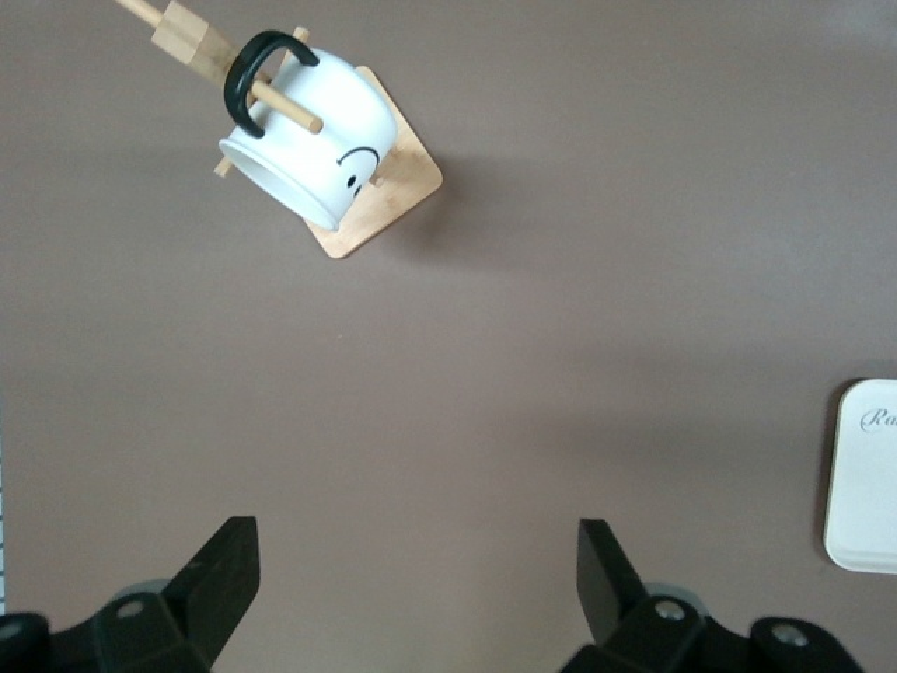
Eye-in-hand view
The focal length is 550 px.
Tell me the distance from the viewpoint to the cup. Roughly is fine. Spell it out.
Three hundred forty-four millimetres
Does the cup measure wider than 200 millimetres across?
No
